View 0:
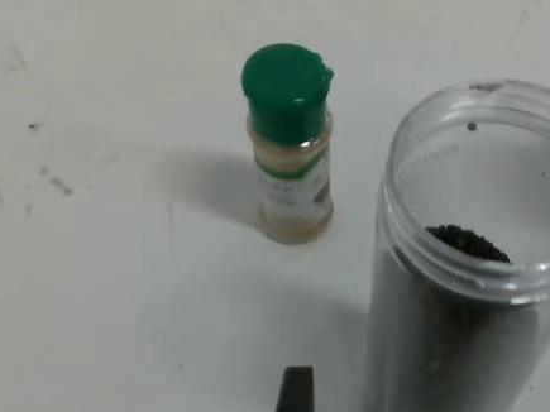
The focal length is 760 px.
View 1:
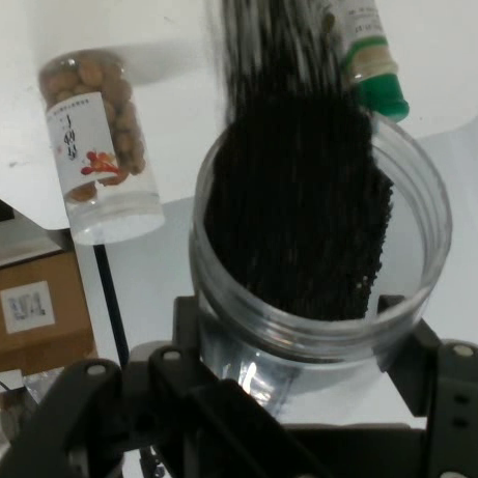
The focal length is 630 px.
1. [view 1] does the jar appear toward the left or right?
left
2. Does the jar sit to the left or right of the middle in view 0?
right
